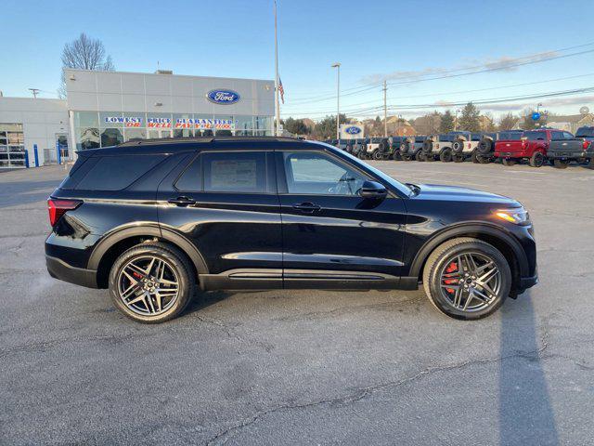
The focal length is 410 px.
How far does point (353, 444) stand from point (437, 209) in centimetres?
227

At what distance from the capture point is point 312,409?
2.65 meters

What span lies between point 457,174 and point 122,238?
59.4ft

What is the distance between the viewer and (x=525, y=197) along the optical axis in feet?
39.4

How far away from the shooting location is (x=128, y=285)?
3.92 metres

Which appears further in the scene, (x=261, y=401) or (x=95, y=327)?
(x=95, y=327)

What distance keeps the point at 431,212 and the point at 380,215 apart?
472 millimetres

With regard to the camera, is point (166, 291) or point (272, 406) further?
point (166, 291)

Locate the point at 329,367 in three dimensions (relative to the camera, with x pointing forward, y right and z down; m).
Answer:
(3.13, 0.24, 1.10)

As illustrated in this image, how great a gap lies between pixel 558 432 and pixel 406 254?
1.79 metres

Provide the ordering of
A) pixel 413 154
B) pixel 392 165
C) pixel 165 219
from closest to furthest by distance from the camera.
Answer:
pixel 165 219, pixel 392 165, pixel 413 154

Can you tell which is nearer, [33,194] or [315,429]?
[315,429]

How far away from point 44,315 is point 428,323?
3.76 metres

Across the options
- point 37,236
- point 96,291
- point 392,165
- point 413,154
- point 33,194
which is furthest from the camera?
point 413,154

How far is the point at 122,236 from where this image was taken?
12.6ft

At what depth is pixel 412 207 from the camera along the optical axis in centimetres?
383

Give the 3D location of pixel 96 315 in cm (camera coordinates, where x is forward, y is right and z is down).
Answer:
(411, -199, 92)

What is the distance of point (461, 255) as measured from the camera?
3.86 metres

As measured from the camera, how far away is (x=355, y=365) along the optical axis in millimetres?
3158

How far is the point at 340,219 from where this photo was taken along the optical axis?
378 cm

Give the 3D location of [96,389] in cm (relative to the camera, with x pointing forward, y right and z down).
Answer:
(287, -139, 116)

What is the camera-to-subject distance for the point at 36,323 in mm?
3924

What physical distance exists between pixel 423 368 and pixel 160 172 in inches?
113
